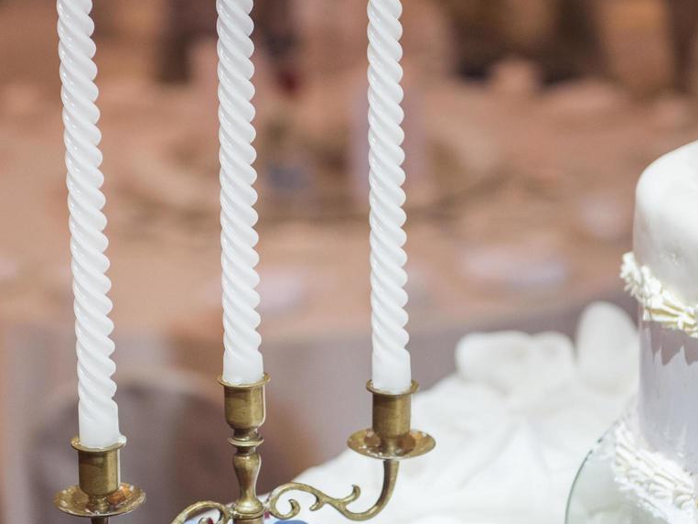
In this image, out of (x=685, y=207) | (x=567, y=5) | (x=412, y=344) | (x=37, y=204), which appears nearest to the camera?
(x=685, y=207)

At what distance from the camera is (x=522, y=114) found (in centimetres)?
402

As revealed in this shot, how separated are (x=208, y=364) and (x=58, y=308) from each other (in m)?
0.36

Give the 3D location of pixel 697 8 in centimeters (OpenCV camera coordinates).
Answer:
(134, -97, 578)

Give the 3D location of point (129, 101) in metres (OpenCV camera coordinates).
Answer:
(-0.63, -0.46, 4.20)

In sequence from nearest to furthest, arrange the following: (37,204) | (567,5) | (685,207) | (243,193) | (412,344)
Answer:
(243,193) < (685,207) < (412,344) < (37,204) < (567,5)

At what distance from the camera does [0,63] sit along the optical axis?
4595mm

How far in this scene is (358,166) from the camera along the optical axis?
3.33 m

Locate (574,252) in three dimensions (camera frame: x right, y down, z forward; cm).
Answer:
(47, -2, 313)

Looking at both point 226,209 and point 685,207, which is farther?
point 685,207

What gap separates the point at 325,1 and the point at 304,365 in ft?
4.05

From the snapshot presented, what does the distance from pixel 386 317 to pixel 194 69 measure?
11.4 feet

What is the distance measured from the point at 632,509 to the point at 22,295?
6.60ft

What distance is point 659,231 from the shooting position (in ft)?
4.37

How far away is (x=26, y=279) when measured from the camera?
3.14 metres

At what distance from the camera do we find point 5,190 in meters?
3.62

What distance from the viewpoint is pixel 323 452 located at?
291cm

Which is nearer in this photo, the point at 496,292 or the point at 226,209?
the point at 226,209

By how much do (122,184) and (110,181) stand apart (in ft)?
0.14

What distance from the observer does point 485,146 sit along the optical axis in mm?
3661

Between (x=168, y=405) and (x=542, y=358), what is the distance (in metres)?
1.03

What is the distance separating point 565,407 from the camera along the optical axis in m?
1.70
